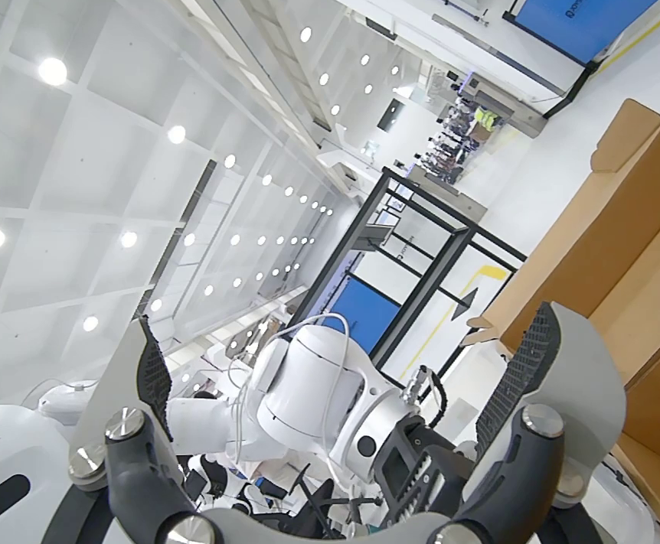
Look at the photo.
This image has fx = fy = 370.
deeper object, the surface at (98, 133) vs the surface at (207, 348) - The surface at (207, 348).
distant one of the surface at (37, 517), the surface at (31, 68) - The surface at (31, 68).
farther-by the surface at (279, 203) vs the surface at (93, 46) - 9.1 ft.
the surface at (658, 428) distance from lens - 0.7 ft.
